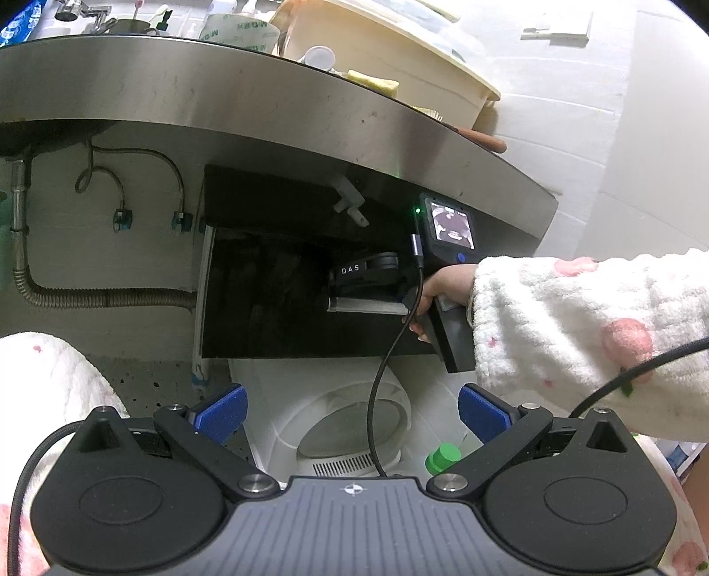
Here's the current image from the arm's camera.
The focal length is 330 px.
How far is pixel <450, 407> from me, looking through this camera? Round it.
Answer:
61 cm
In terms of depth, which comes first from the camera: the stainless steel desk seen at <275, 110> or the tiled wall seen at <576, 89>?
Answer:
the stainless steel desk
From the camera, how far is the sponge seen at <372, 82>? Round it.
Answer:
26 cm
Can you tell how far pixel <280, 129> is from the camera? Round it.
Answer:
23 cm
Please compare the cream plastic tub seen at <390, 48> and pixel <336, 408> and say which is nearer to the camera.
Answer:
the cream plastic tub seen at <390, 48>
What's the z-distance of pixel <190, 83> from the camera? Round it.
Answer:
18 cm
